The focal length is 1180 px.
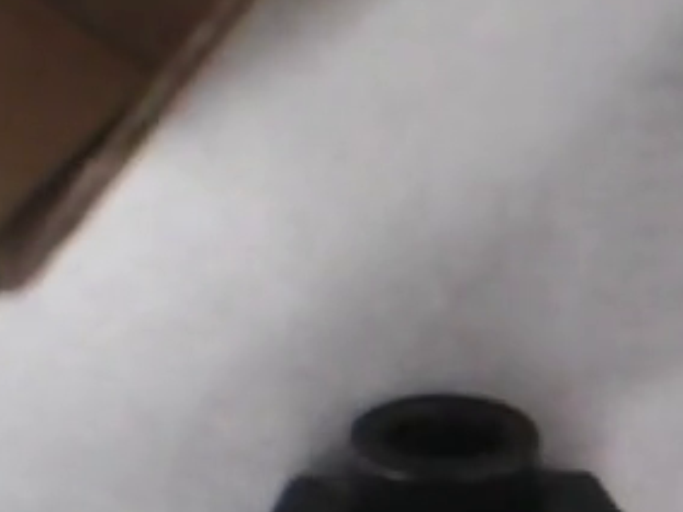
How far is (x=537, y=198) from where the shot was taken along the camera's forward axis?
11.4 cm

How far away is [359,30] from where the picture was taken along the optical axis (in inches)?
4.26

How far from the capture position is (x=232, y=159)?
112 mm

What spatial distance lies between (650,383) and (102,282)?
0.182 ft

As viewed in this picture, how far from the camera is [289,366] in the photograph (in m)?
0.119

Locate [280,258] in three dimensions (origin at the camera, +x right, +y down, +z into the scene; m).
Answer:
(-0.006, 0.000, 0.115)

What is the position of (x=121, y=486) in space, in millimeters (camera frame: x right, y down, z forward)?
(-22, 23, 122)

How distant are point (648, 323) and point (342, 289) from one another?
0.102 ft

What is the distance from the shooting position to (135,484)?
0.122m

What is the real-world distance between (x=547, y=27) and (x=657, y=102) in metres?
0.013

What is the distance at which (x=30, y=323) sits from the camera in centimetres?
11.7

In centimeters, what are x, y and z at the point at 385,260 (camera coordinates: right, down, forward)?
(0.4, 0.0, 11.6)

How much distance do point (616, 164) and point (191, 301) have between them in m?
0.043

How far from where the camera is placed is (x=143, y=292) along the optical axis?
11.6cm

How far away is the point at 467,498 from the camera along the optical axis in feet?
0.336

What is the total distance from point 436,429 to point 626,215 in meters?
0.028

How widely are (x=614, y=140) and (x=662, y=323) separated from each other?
0.78 inches

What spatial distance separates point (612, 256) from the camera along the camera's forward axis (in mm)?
116
